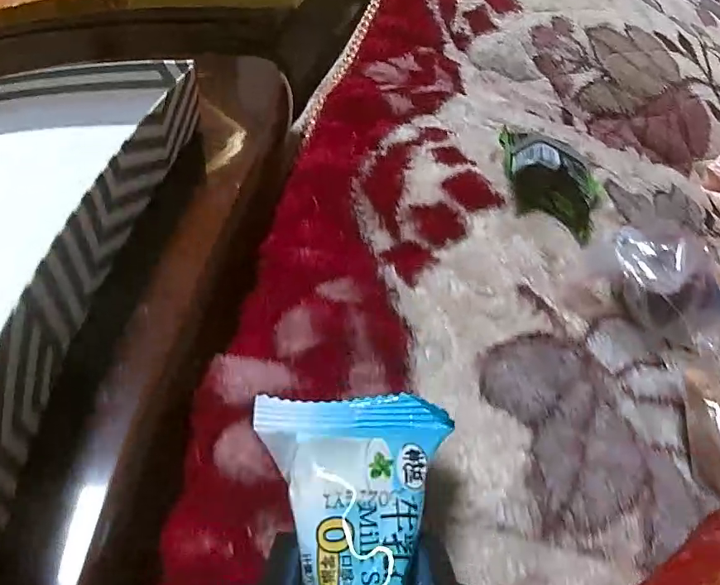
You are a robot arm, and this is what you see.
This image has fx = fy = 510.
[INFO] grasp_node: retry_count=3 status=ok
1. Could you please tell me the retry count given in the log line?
3 retries
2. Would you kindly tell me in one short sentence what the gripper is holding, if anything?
The gripper appears to be holding a small blue and white wrapped packet.
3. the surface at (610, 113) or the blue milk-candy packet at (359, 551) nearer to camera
blue milk-candy packet at (359, 551)
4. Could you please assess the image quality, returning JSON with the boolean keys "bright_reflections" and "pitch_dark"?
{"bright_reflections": true, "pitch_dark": false}
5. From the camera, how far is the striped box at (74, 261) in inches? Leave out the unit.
5.6
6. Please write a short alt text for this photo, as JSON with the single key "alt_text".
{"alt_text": "A wrist-camera view of small wrapped items on a red and cream floral fabric, beside a box with a striped edge."}
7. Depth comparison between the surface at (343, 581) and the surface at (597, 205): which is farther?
surface at (597, 205)
